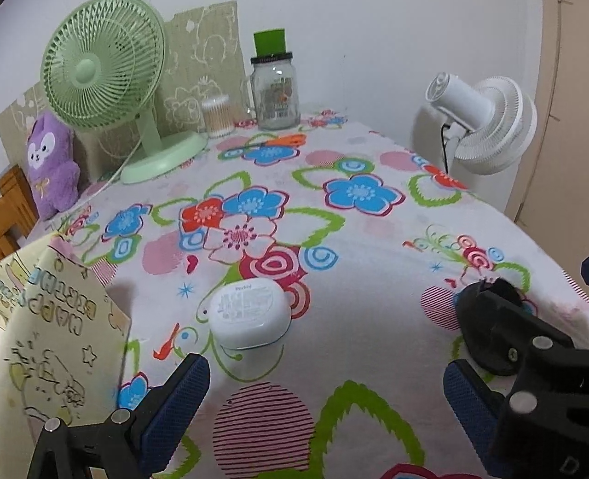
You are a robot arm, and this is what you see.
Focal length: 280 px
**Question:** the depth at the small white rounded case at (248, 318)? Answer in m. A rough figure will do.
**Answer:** Around 0.16 metres.

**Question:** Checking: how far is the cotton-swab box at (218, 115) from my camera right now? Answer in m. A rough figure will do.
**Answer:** Depth: 0.49 metres.

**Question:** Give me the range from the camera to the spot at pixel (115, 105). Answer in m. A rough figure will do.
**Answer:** It's 0.31 metres away.

